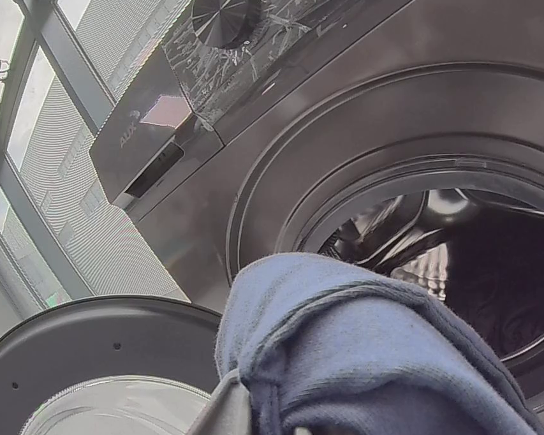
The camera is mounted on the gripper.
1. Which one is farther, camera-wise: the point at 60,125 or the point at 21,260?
point at 21,260
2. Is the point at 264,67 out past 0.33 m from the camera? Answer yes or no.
no
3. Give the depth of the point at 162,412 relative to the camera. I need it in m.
0.30
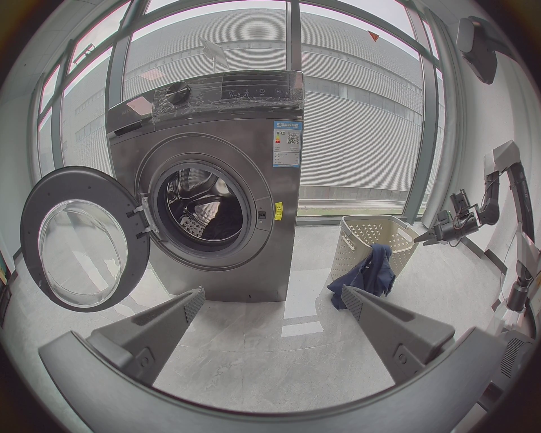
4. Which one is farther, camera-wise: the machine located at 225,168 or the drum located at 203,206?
drum
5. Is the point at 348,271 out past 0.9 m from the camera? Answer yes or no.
no
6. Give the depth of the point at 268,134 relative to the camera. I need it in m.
0.31
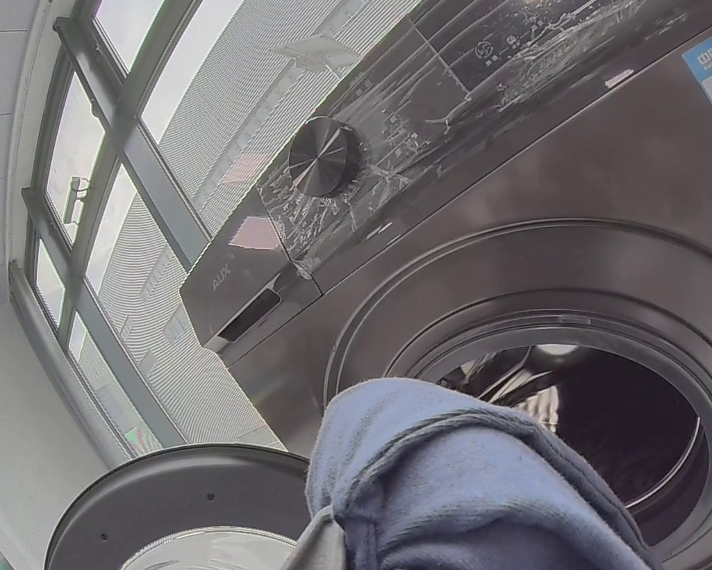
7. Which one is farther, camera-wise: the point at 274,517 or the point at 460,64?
point at 274,517
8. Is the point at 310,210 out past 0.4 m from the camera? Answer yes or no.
no
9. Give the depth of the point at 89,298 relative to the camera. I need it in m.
2.31
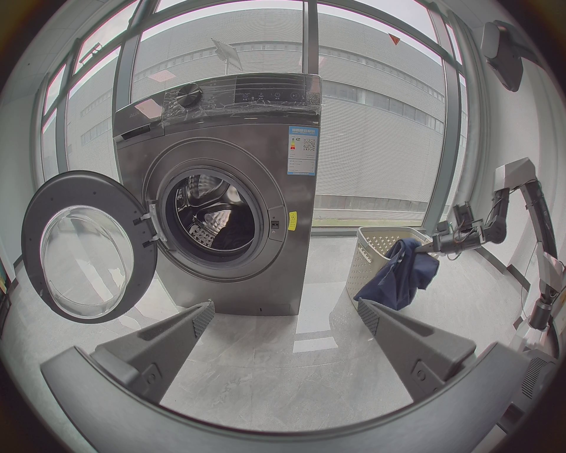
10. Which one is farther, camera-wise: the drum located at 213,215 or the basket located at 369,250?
drum
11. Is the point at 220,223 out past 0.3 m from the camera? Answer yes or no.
yes
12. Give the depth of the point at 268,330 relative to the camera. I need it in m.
0.56
